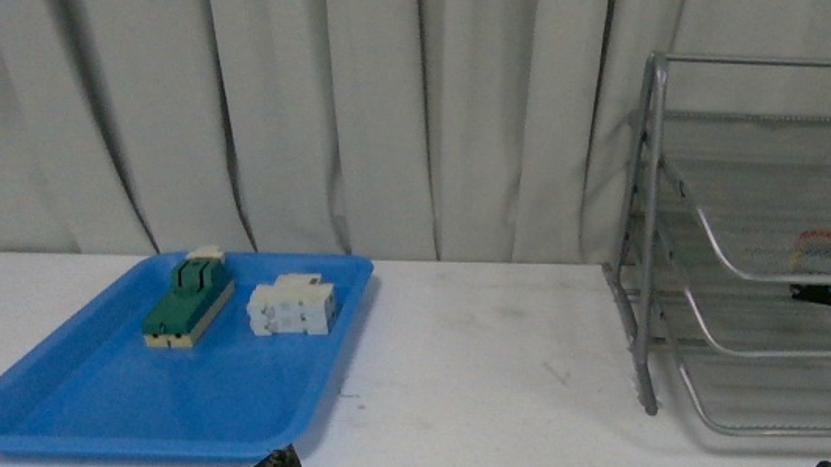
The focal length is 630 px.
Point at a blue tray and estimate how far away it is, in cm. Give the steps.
Pixel: (163, 370)
Opposite edges: (29, 353), (338, 359)
Span in pixels = sqrt((338 - 29)^2 + (359 - 353)^2) = 309 px
True span: about 26.9 cm
Depth = focal length * true span / span in pixels = 630 * 26.9 / 309 = 54.8 cm
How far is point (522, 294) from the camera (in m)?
0.696
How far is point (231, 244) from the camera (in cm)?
74.0
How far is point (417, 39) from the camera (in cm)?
60.7
